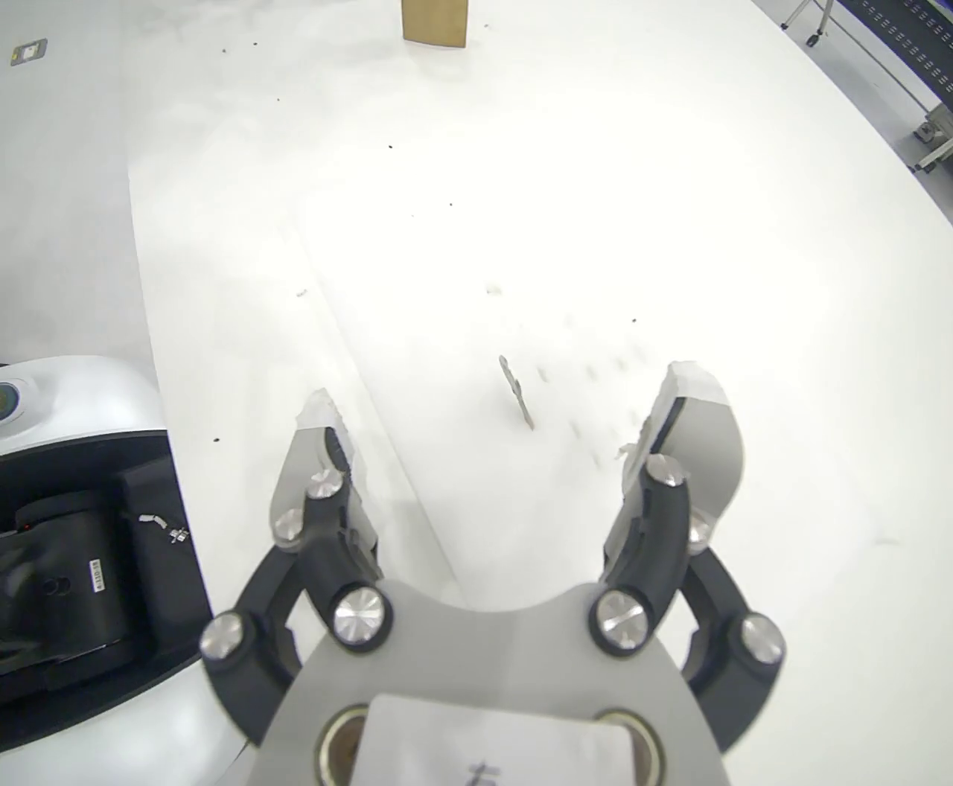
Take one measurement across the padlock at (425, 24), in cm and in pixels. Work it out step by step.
Actual size ≈ 4.5 cm
Opposite edges: (402, 24), (467, 24)
Apparent size = 467 - 402 = 65 px
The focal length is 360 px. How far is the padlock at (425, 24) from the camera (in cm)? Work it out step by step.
Depth = focal length · actual size / apparent size = 360 · 4.5 / 65 = 24.9 cm
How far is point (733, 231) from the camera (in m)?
0.222
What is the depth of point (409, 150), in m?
0.206
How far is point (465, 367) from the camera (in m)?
0.165
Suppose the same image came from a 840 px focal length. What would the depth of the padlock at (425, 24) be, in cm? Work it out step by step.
Depth = focal length · actual size / apparent size = 840 · 4.5 / 65 = 58.2 cm
